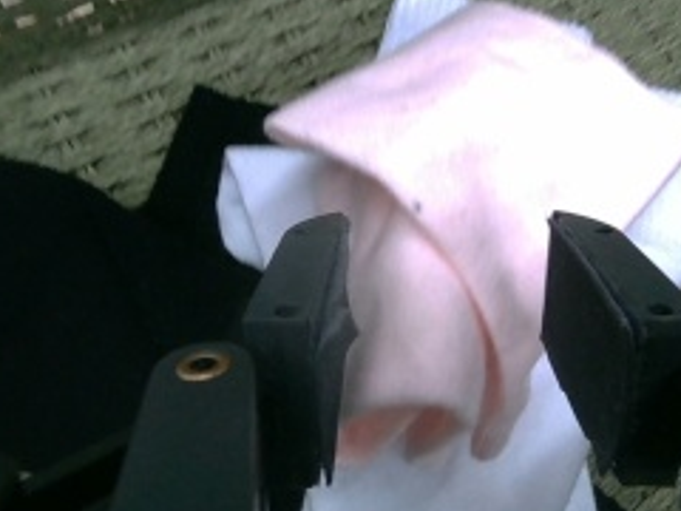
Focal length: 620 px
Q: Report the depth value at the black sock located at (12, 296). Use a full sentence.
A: The estimated depth of the black sock located at (12, 296) from the camera is 6.9 in.
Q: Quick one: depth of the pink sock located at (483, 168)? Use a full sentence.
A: The camera depth at the pink sock located at (483, 168) is 5.2 in.
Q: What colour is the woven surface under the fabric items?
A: Dull olive green
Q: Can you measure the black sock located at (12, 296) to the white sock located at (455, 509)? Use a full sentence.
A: Between the black sock located at (12, 296) and the white sock located at (455, 509), the distance is 5.1 in.
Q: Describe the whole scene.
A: A dark two-jawed gripper is held over a small pile of soft fabric items. A pale pink piece lies folded on top of white fabric, with black fabric to the left. They rest on a greenish woven surface, and the picture is a little blurry.
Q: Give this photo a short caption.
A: Gripper reaching over a pile of clothing
